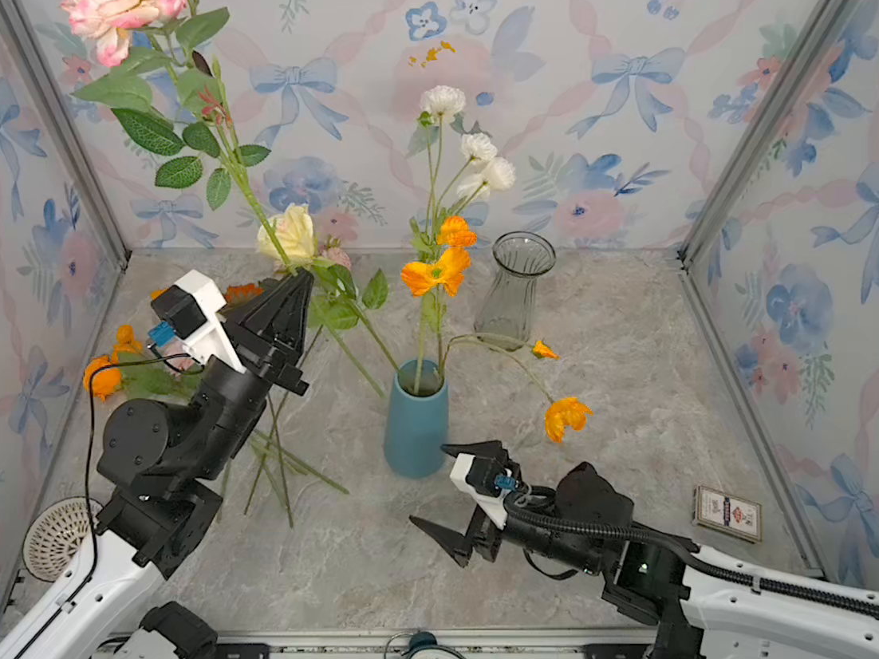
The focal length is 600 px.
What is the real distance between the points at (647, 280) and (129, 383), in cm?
100.0
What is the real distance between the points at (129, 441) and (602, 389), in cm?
82.4
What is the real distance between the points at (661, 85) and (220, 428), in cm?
91.2
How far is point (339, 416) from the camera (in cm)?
99.8
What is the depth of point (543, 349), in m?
0.584
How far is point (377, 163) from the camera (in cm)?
110.9
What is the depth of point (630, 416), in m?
1.000
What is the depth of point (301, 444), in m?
0.964
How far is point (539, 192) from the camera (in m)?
1.162
